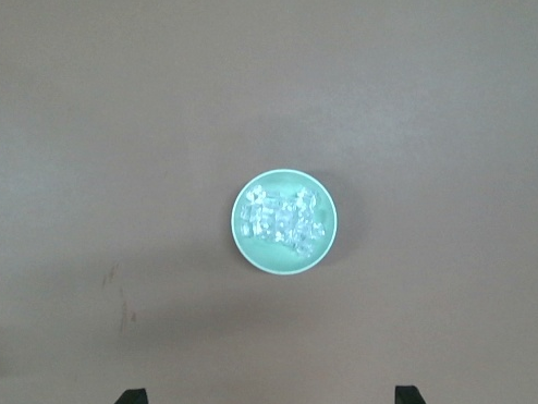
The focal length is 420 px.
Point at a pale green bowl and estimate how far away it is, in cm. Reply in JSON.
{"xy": [273, 258], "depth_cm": 56.8}
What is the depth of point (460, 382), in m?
0.628
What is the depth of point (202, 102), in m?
0.565
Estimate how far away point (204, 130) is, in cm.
57.0
